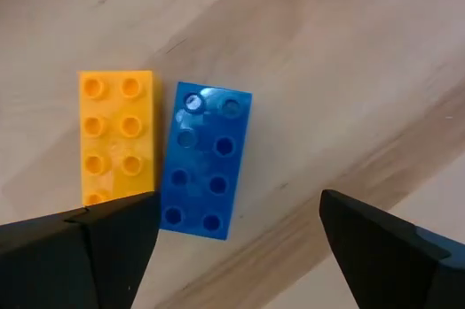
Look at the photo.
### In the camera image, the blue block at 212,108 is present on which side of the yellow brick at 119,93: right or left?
right

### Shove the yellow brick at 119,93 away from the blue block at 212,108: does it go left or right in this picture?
left

